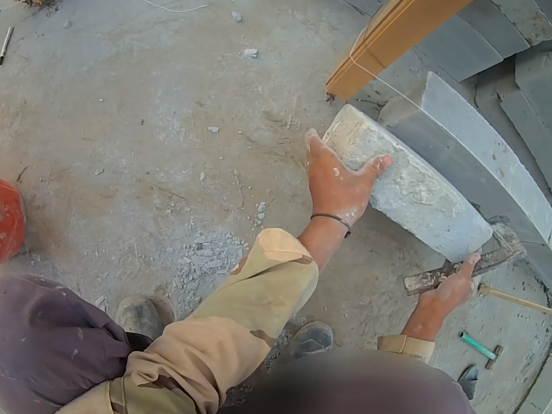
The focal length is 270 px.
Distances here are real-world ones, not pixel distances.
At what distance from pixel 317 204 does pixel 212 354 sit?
210 millimetres

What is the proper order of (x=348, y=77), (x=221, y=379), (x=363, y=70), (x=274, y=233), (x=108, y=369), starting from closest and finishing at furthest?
1. (x=108, y=369)
2. (x=221, y=379)
3. (x=274, y=233)
4. (x=363, y=70)
5. (x=348, y=77)

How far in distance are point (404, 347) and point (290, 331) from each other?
0.836 ft

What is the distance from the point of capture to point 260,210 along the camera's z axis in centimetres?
52.8

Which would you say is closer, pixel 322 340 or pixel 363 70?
pixel 363 70

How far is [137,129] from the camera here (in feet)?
1.588

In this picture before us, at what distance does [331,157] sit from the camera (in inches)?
13.07

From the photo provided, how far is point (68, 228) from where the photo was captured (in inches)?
17.93

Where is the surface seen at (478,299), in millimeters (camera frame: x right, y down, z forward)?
(657, 288, 661)

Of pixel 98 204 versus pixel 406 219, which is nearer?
pixel 406 219

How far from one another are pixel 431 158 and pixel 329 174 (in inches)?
14.02

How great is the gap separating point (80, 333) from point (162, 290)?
14.22 inches

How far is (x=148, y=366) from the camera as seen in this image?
18.6cm

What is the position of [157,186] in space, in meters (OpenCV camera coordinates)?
(-0.229, -0.042, 0.495)

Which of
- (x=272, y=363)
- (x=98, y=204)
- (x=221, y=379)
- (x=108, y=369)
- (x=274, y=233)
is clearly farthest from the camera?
(x=272, y=363)

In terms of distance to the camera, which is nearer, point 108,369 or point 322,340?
point 108,369

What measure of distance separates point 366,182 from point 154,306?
0.461m

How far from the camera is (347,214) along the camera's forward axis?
30.8cm

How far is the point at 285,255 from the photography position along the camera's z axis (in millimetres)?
276

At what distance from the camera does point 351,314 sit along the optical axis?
0.570 meters

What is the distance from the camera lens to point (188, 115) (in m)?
0.503

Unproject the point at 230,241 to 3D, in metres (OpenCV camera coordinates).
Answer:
(-0.087, 0.066, 0.520)

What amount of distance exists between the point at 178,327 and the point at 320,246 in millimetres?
171
